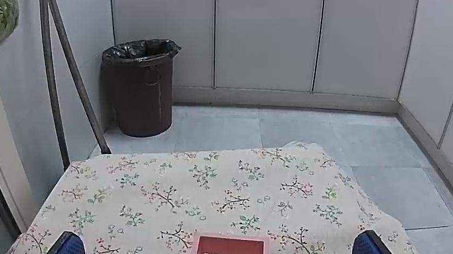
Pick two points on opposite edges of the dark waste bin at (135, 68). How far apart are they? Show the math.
Actual size ≈ 23.8 cm
Opposite edges: (105, 88), (171, 88)
Apparent size = 171 − 105 = 66 px
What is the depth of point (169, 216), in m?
0.49
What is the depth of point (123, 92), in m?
1.09
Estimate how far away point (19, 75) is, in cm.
63.8
